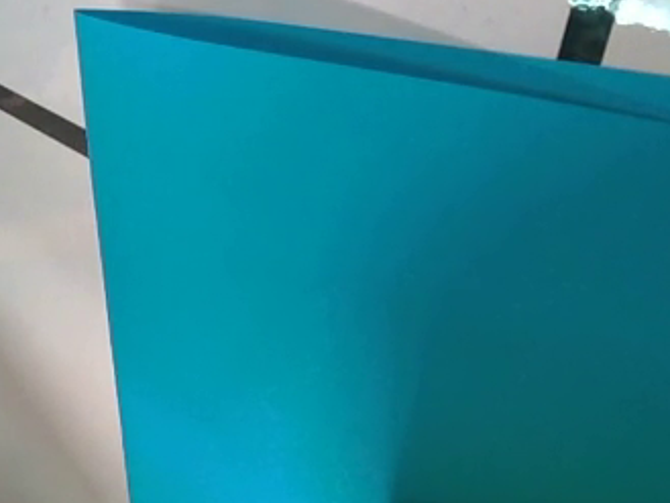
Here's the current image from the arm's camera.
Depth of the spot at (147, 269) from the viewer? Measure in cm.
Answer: 11.0 cm
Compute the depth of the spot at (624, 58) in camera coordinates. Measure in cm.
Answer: 6.5 cm
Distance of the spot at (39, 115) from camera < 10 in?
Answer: yes
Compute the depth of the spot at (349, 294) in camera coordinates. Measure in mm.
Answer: 89 mm
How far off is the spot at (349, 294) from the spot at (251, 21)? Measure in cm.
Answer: 3.2 cm
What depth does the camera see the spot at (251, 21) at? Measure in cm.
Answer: 9.0 cm
